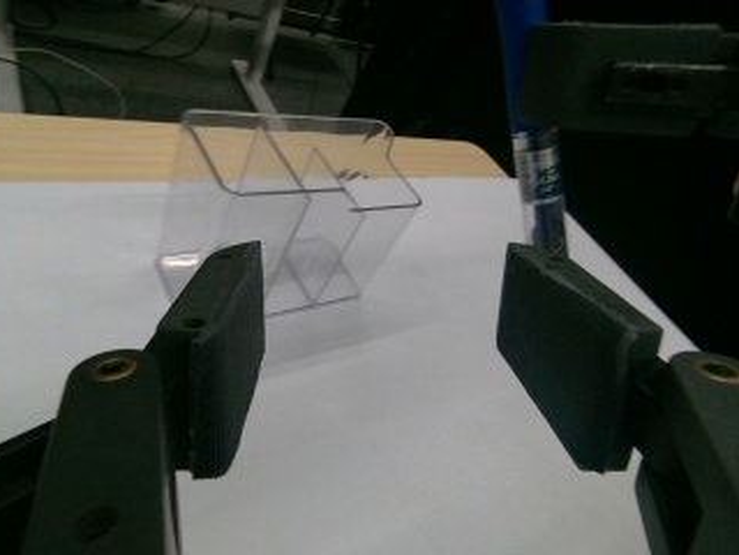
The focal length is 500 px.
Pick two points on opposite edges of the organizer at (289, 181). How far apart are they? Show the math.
Physical size ~ 13.1 cm
Opposite edges: (167, 208), (407, 221)
Size in the image = sqrt((407 - 167)**2 + (221 - 208)**2) = 240 px
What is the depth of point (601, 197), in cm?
109.2
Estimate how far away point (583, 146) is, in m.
1.120
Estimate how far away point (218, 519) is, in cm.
22.0
